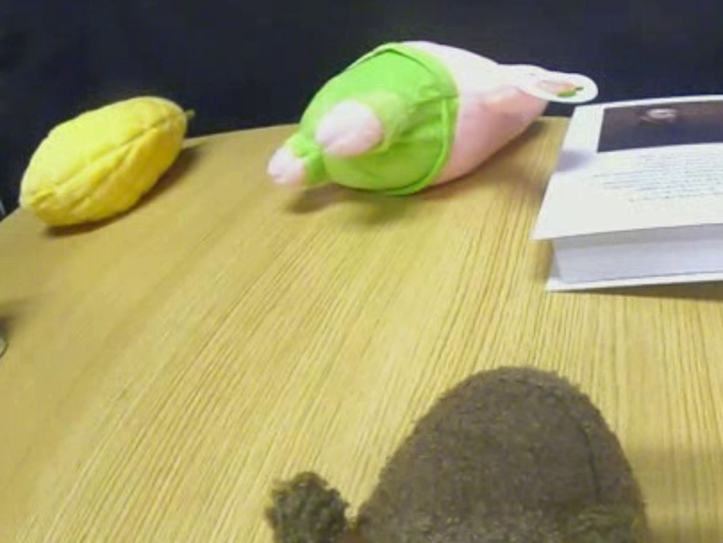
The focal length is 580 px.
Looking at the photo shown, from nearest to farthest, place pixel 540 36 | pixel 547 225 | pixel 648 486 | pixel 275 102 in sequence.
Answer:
1. pixel 648 486
2. pixel 547 225
3. pixel 540 36
4. pixel 275 102

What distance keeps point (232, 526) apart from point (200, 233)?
29.3cm

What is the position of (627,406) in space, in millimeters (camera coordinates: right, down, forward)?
(111, 64, 221)

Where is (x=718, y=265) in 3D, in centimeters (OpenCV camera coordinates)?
(17.2, -1.0, 25.0)

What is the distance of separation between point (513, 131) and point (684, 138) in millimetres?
119

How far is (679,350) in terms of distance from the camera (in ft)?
0.79

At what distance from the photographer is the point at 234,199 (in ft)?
1.65

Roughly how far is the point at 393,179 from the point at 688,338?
0.22m

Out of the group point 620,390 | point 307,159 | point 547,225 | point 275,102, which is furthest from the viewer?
point 275,102

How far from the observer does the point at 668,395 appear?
22.0cm

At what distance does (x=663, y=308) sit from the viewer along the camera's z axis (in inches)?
10.53

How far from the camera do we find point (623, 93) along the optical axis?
56.4 centimetres

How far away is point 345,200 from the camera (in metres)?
0.44

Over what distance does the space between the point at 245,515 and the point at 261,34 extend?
0.67 m

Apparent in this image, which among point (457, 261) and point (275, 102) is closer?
point (457, 261)

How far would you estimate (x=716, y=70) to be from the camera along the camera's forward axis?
505 mm

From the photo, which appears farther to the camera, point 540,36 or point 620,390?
point 540,36

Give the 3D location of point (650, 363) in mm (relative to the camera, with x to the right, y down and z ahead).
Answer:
(130, 46, 238)

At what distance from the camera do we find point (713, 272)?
0.25 m

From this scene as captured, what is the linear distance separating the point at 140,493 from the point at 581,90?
0.33m

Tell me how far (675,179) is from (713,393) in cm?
14.9

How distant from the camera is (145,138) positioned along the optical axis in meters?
0.52

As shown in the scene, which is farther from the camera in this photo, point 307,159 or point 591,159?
point 307,159
